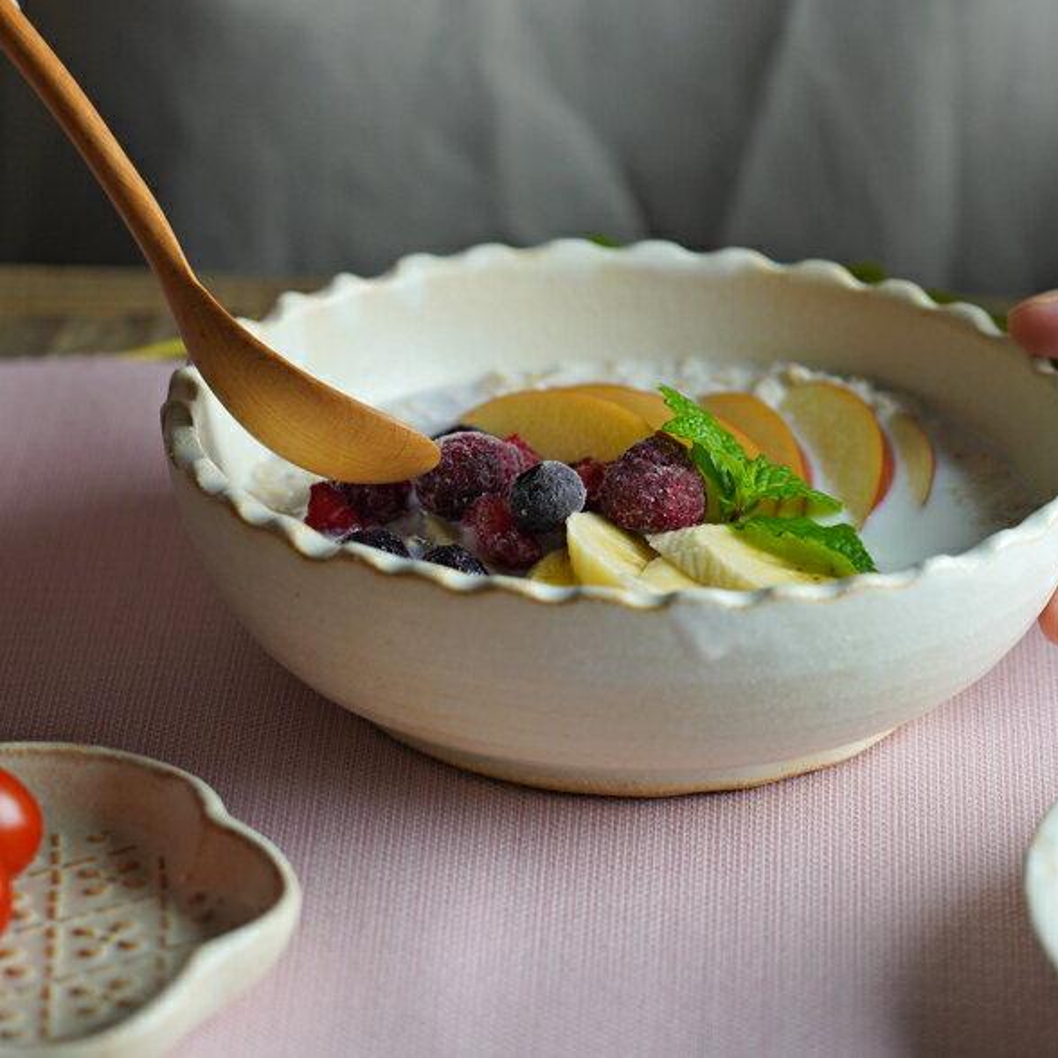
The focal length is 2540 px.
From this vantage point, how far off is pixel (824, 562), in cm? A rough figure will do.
49 cm.

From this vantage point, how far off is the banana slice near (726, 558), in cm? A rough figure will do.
48 cm.

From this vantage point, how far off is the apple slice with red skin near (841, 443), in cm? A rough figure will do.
56 cm.

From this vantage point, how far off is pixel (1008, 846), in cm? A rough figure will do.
48 cm.

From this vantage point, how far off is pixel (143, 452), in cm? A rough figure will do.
63 cm.

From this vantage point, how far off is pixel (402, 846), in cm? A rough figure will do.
47 cm.

